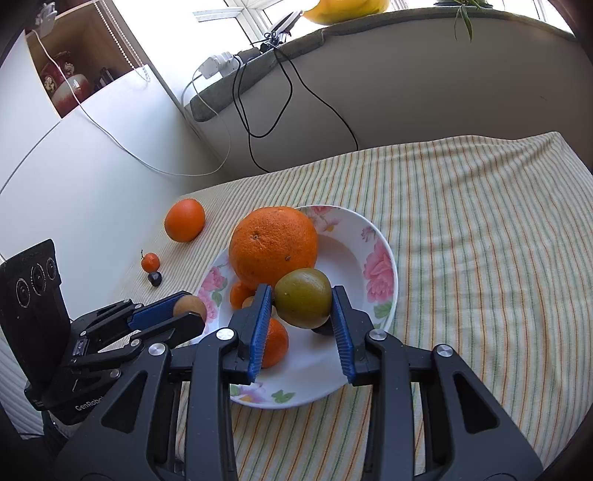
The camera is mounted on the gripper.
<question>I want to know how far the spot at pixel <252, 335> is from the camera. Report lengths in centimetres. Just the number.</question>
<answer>7.9</answer>
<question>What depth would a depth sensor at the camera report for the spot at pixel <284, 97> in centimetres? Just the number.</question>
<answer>43.3</answer>
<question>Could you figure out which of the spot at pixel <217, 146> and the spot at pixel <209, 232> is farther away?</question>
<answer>spot at pixel <217, 146></answer>
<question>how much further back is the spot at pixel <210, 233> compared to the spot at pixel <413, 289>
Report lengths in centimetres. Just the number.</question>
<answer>18.3</answer>
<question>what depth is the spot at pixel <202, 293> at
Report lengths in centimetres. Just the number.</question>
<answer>20.1</answer>
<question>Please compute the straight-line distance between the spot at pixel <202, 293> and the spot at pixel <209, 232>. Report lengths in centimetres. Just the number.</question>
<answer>15.2</answer>
